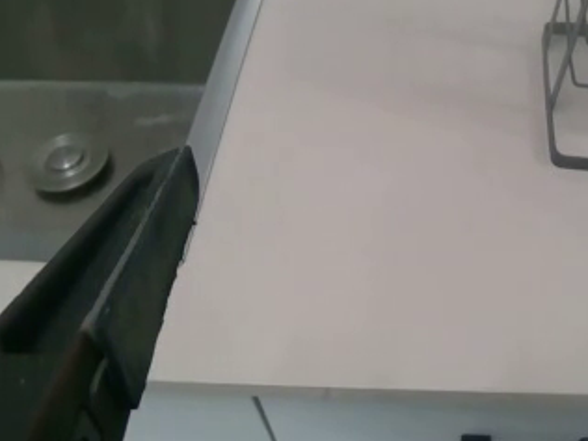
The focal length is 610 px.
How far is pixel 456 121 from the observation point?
0.430m

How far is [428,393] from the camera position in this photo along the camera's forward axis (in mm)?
319

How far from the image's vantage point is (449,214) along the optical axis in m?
0.381

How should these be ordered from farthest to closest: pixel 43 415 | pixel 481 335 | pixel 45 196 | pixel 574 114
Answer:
pixel 45 196, pixel 574 114, pixel 481 335, pixel 43 415

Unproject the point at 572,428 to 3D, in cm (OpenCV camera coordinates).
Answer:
(17.8, 13.4, 37.4)

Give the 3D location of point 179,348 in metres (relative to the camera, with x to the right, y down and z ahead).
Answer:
(-0.061, 0.070, 0.348)

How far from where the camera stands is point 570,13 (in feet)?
1.610

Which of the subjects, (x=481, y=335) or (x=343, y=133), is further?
(x=343, y=133)

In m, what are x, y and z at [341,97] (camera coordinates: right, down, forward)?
(0.036, -0.092, 0.455)

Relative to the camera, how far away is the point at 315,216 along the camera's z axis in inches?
15.39

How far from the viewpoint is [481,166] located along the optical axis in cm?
40.2

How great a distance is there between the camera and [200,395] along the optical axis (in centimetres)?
34.6

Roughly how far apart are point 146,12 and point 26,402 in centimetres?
66.1

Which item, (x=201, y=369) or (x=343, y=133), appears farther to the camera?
(x=343, y=133)

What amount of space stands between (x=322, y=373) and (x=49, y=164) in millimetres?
461

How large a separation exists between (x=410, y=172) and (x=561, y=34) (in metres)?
0.202

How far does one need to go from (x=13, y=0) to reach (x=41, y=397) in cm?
72.2

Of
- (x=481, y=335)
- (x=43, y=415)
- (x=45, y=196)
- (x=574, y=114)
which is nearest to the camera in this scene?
(x=43, y=415)

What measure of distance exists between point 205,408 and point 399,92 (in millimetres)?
258

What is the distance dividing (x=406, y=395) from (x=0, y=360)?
0.879 feet

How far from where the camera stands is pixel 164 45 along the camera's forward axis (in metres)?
0.702

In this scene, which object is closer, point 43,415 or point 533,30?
point 43,415

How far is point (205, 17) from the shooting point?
666 mm
